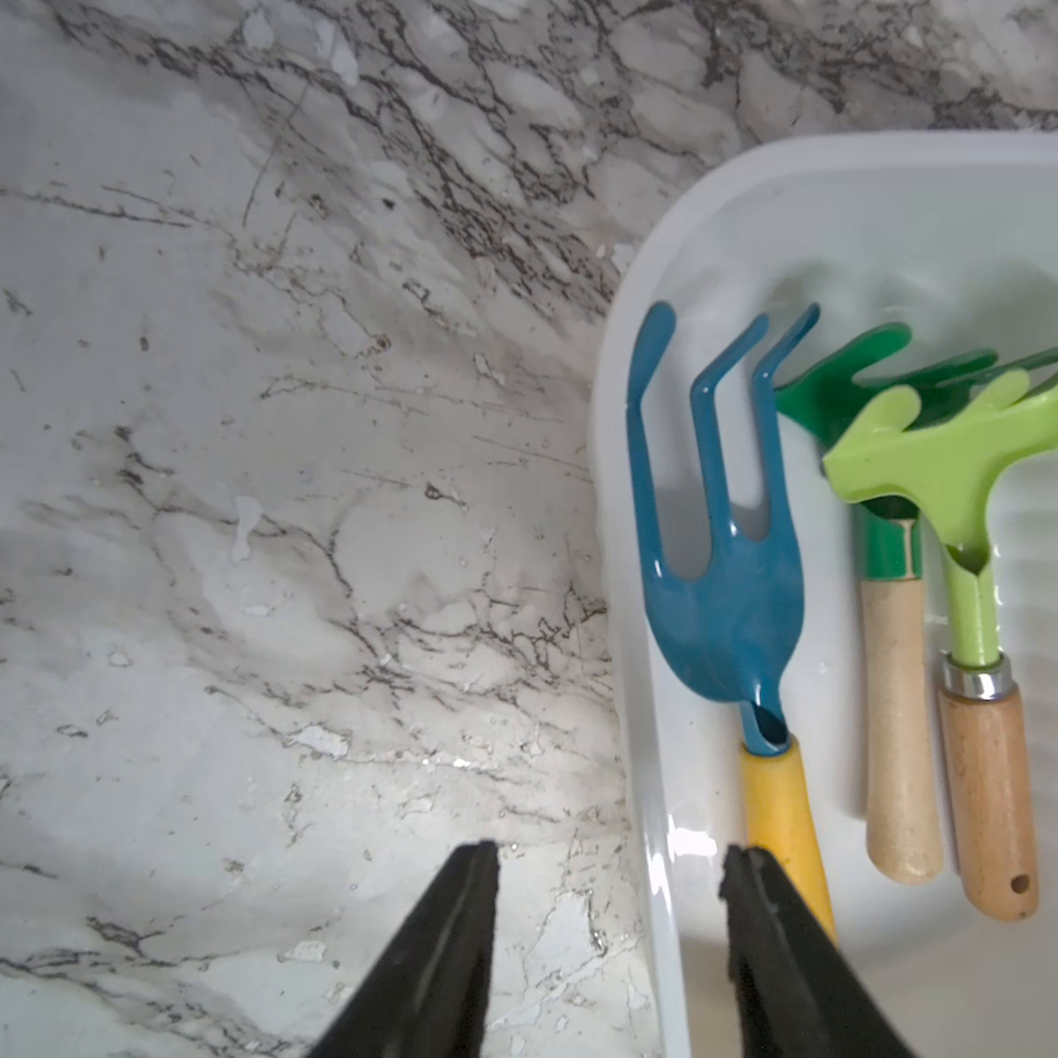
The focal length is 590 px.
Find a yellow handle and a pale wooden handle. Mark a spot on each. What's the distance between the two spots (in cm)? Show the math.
Yellow handle: at (772, 777), depth ~ 17.2 cm
Pale wooden handle: at (902, 799), depth ~ 19.1 cm
Offset across the image ~ 4.9 cm
Depth offset = 19.1 - 17.2 = 1.9 cm
Total distance = sqrt(offset across the image**2 + depth offset**2) = sqrt(4.9**2 + 1.9**2) = 5.3 cm
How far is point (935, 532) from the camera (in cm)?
19.4
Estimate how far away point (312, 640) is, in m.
0.16
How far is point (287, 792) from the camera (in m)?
0.16
